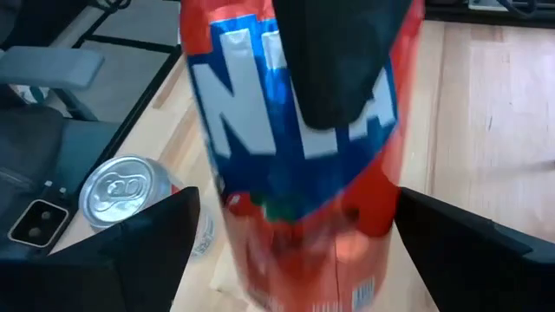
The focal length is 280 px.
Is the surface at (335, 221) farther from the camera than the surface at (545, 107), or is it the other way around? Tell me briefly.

My answer is the surface at (545, 107).

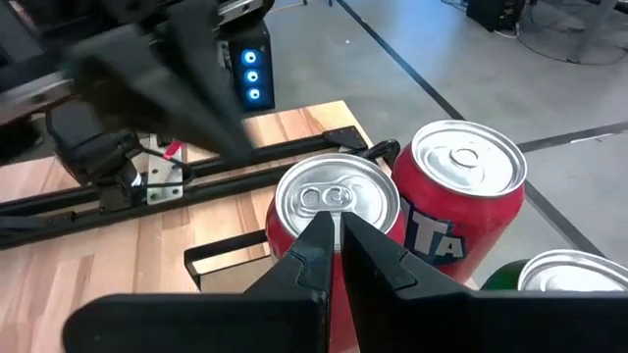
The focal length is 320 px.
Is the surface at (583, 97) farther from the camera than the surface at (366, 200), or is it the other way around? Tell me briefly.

My answer is the surface at (583, 97).

